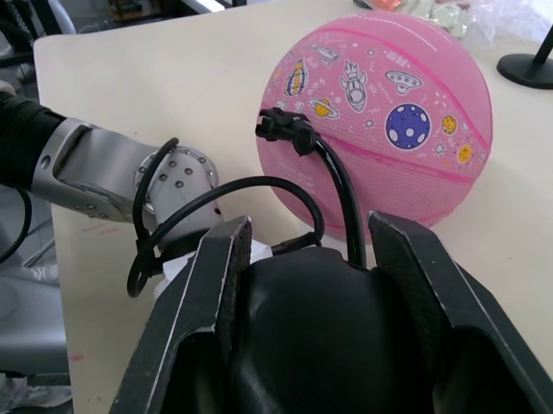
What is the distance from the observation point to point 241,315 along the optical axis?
71 mm

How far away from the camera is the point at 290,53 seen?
227 mm

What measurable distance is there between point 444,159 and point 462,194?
38mm

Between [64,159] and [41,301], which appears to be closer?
[64,159]

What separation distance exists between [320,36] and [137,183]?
0.159m

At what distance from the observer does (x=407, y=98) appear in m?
0.200

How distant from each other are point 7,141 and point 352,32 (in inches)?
9.10

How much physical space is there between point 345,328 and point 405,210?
0.563 ft

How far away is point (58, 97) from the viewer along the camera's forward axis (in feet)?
1.571

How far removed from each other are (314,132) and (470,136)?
105mm

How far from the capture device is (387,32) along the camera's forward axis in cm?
21.4

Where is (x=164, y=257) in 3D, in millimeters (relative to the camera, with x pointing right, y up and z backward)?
(-70, -32, -209)

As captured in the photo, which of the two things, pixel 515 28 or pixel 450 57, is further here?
pixel 515 28

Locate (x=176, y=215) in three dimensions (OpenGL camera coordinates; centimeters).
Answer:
(-6.1, -0.5, -20.1)

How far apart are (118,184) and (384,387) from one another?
0.713ft

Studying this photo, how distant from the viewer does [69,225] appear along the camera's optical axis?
1.015ft

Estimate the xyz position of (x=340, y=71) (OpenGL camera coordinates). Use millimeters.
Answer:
(38, 83, -207)

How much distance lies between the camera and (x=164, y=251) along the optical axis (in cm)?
21.0

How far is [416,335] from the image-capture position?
0.221 ft

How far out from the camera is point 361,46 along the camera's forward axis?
0.685 feet

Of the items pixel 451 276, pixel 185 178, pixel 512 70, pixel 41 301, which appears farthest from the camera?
pixel 512 70

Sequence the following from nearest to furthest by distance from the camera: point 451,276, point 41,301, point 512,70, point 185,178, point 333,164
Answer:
point 451,276, point 333,164, point 185,178, point 41,301, point 512,70

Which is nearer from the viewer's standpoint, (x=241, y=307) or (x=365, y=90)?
(x=241, y=307)
